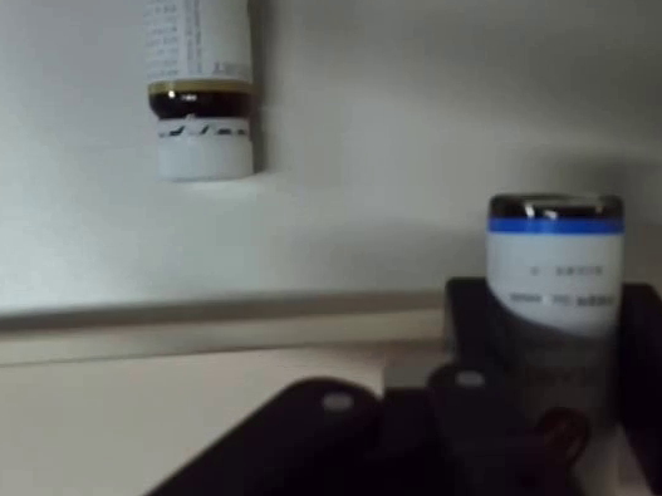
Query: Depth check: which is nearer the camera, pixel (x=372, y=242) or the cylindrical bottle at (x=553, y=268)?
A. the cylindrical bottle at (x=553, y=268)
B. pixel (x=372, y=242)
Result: A. the cylindrical bottle at (x=553, y=268)
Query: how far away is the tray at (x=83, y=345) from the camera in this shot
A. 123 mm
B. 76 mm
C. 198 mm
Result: C. 198 mm
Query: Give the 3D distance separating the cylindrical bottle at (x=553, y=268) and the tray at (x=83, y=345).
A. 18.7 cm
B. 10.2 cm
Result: B. 10.2 cm
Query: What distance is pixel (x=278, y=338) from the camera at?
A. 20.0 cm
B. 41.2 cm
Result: A. 20.0 cm
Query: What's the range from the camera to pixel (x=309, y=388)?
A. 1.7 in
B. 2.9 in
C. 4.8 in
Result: C. 4.8 in
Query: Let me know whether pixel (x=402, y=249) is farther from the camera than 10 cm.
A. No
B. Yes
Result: B. Yes
